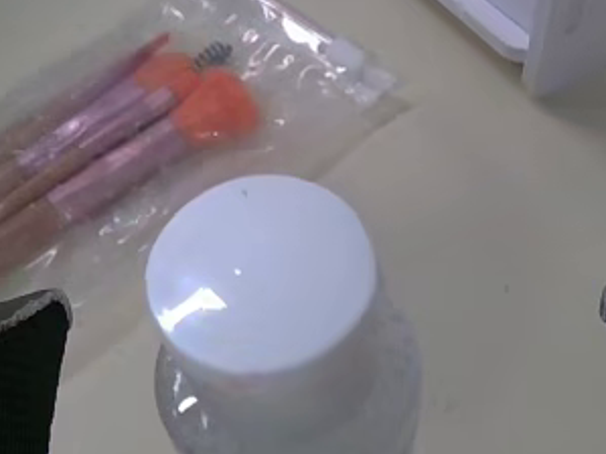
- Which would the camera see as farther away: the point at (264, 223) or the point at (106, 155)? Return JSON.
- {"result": "point at (106, 155)"}
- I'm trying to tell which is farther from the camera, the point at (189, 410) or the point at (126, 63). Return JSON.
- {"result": "point at (126, 63)"}
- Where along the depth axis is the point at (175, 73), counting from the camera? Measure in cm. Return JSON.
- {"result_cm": 22.2}
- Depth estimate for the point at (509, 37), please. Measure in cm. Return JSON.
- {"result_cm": 21.2}
